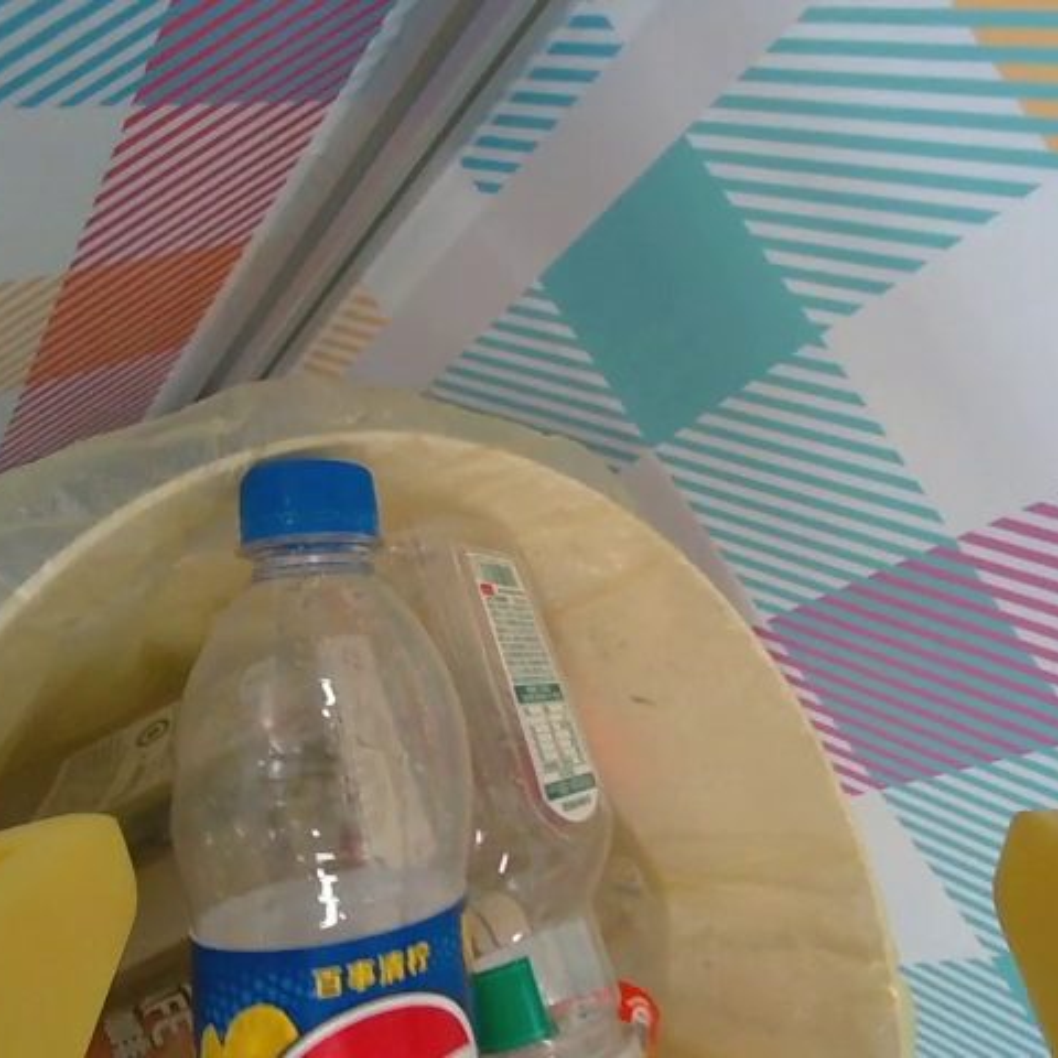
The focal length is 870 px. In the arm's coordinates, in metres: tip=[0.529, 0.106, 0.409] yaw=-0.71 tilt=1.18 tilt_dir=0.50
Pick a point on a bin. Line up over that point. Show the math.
Bin: at (746, 750)
Spot straight below the gripper: (196, 962)
Error right in the image ≈ 0.164 m
Error up in the image ≈ 0.075 m
Image right, in the arm's axes = (cos(yaw), sin(yaw)) = (cos(-0.71), sin(-0.71)) = (0.758, -0.652)
Image up, in the arm's axes = (-sin(yaw), cos(yaw)) = (0.652, 0.758)
Move = error right × image right + error up × image up = 0.164 × (0.758, -0.652) + 0.075 × (0.652, 0.758) = (0.173, -0.050) m
Target = tip + move = (0.529, 0.106) + (0.173, -0.050) = (0.702, 0.056) m
Distance to move = √(0.173² + (-0.050)²) = 0.180 m
Already lined up (within 0.02 m)? 0.180 ≥ 0.02, so no
